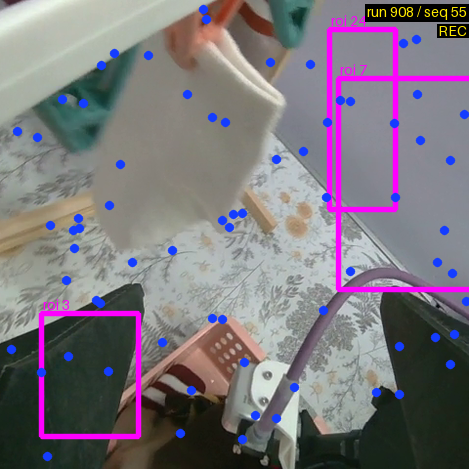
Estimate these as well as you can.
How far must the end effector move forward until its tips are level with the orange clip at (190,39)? roughly 7.8 cm
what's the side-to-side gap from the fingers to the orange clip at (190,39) left by 2.8 cm
